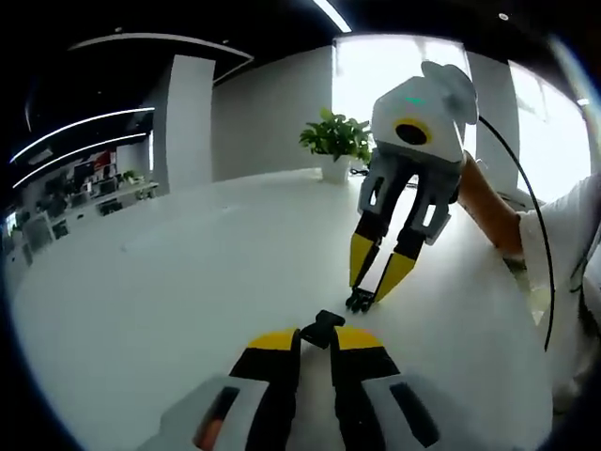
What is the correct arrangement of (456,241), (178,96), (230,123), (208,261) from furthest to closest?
(230,123), (178,96), (456,241), (208,261)

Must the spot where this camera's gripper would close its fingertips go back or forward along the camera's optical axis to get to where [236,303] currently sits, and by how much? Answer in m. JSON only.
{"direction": "forward", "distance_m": 0.037}

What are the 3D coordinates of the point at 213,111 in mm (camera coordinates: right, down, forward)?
(-1879, -2450, 3012)

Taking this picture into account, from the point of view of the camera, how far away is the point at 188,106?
2.000 metres

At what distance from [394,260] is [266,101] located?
3146 mm

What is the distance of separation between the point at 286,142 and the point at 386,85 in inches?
60.60

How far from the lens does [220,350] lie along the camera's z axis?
4.43 inches

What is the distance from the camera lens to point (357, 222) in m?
0.361

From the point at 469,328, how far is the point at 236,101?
12.444 feet

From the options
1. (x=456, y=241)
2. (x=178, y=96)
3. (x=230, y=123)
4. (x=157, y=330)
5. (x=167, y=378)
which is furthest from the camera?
(x=230, y=123)

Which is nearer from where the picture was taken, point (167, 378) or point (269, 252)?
point (167, 378)

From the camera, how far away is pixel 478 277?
18.2cm

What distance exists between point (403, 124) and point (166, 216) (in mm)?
511

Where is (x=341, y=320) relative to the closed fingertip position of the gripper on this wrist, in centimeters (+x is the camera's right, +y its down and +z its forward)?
(2.5, 1.0, 0.8)

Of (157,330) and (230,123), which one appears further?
(230,123)

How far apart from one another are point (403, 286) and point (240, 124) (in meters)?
3.476

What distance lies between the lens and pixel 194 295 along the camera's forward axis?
164 mm

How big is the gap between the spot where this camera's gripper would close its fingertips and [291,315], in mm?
33

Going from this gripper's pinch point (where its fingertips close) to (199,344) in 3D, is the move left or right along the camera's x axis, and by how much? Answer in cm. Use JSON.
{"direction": "left", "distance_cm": 7.8}

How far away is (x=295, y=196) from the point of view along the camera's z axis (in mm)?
557

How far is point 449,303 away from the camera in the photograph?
5.95 inches

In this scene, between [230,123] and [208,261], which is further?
[230,123]

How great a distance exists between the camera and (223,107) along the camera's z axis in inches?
113.04

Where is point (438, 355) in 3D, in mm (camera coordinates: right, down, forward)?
(93, 87, 103)

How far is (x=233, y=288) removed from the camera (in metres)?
0.180

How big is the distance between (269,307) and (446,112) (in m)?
0.198

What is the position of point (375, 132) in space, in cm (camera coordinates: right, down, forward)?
(5.3, -8.3, 13.8)
